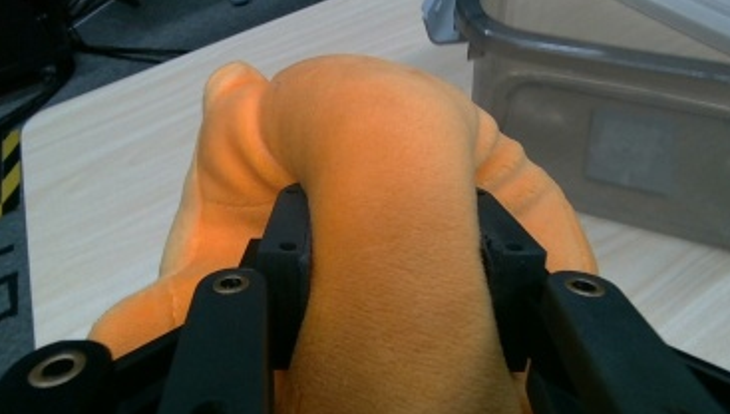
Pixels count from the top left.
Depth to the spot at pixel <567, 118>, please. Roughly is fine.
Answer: Approximately 22cm
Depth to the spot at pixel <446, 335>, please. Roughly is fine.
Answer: Approximately 7cm
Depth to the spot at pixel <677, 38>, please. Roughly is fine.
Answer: Approximately 37cm
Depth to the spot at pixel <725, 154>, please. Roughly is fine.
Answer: Approximately 21cm
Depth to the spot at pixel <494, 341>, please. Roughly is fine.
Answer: Approximately 8cm
